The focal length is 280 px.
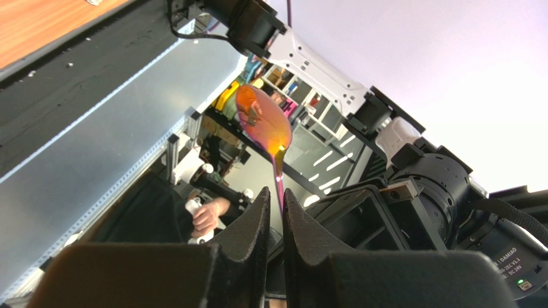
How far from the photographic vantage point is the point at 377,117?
0.51 m

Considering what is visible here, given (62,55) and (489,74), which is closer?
(62,55)

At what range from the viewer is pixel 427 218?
165mm

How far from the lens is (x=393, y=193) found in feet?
0.55

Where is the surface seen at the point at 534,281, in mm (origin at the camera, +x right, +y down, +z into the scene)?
(183, 89, 197)

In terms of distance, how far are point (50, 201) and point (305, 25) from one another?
0.72 metres

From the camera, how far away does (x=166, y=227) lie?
985mm

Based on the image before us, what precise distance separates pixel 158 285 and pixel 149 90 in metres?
0.58

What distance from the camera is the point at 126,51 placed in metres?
0.40

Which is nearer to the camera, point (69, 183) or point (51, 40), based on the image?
point (51, 40)

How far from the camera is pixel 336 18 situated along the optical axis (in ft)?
2.37

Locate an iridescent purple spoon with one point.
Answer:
[260,122]

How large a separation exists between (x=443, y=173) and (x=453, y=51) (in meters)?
0.55

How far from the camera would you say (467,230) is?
0.22 m

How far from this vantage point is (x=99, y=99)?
421mm

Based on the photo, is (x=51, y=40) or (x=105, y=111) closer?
(x=51, y=40)

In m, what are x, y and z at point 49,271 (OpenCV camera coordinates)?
(-0.026, 0.013, 0.032)

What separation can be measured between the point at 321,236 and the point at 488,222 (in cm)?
20.3
